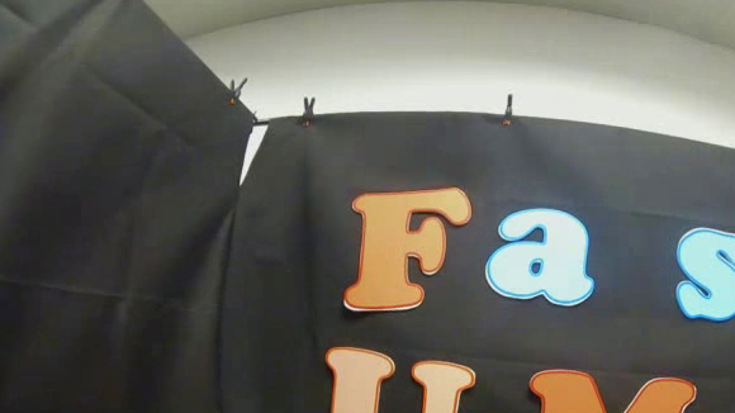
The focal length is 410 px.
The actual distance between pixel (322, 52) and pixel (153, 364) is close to 1.443 m.
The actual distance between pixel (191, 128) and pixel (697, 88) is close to 1.820 m.
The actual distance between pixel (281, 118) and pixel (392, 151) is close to 0.370 m.
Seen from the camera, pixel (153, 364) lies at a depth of 0.697 m.
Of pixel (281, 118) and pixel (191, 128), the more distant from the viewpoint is pixel (281, 118).
